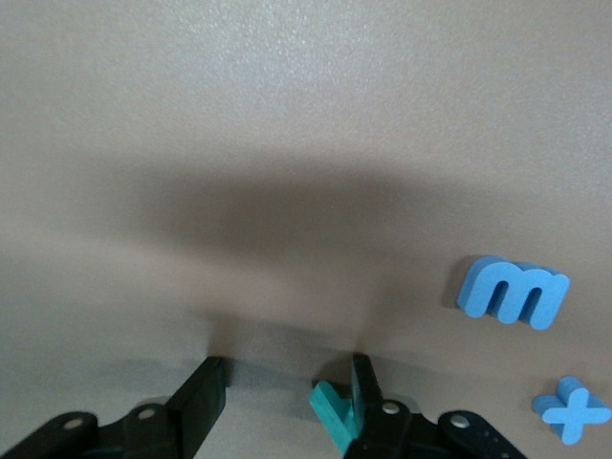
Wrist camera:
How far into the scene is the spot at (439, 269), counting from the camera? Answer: 14.0 centimetres
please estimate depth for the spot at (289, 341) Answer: 14.7 centimetres
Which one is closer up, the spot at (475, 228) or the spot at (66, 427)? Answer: the spot at (66, 427)
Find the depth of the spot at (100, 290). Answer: 13.7 centimetres
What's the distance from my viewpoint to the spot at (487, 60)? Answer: 11.9 centimetres
